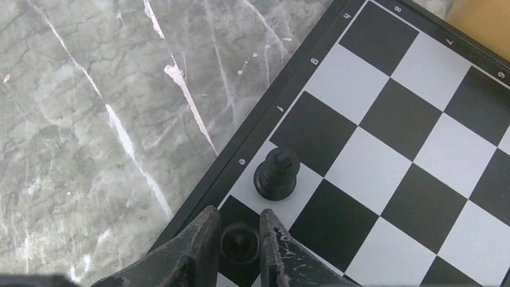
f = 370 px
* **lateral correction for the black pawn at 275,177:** right
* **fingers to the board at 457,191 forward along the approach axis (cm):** 2.5
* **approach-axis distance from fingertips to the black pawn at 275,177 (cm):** 1.5
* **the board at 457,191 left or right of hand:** right
